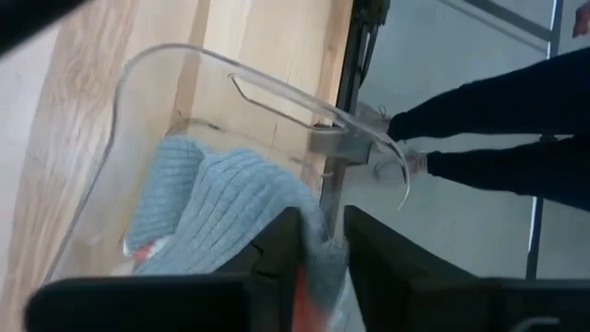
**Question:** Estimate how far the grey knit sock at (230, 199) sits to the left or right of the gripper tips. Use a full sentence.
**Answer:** The left/right gap between the gripper fingers and the grey knit sock at (230, 199) measures 0.040 m to the left.

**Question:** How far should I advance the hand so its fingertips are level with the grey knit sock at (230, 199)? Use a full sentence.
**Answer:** Along where the gripper points, the separation between its tips and the grey knit sock at (230, 199) is 0.027 m.

